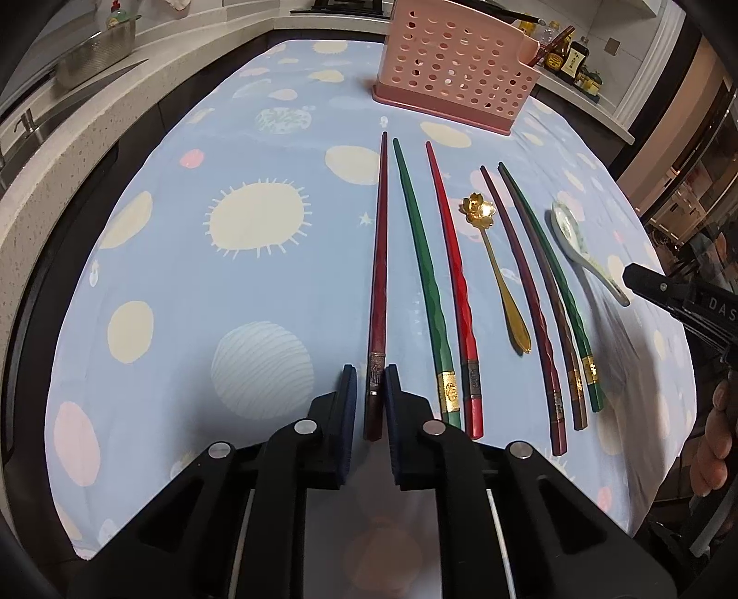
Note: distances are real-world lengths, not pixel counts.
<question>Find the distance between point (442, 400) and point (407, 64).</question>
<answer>311 millimetres</answer>
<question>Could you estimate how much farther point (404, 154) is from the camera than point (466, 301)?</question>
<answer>62 millimetres</answer>
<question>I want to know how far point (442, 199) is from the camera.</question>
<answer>189 millimetres</answer>
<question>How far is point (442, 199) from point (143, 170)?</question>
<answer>246 millimetres</answer>
